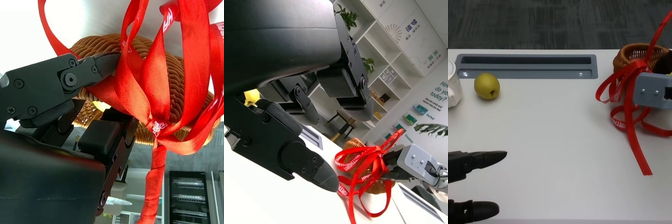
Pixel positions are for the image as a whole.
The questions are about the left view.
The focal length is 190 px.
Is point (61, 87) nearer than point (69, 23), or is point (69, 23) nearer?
point (61, 87)

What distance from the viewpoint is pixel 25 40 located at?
250 mm

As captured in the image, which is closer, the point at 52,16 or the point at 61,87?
the point at 61,87

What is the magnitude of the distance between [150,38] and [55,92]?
17.3cm

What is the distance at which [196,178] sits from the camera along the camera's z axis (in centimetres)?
305.9

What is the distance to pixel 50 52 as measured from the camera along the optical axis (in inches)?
10.37

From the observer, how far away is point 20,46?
0.260 metres

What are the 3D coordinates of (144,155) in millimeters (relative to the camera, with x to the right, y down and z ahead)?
(500, 677, 2894)

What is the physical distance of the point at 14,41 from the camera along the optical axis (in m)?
0.254

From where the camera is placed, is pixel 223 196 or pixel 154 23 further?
pixel 223 196

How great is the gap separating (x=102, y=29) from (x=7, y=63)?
0.175m

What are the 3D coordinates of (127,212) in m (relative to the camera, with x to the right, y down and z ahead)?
(0.303, 1.888, 3.442)

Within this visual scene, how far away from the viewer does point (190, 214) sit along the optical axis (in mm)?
2908

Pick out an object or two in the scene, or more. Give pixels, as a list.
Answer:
- wicker basket (176, 93)

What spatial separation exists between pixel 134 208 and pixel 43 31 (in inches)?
147.63

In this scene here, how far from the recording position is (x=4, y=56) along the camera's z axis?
0.281m

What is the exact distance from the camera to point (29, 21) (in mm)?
224

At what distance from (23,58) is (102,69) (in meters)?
0.228
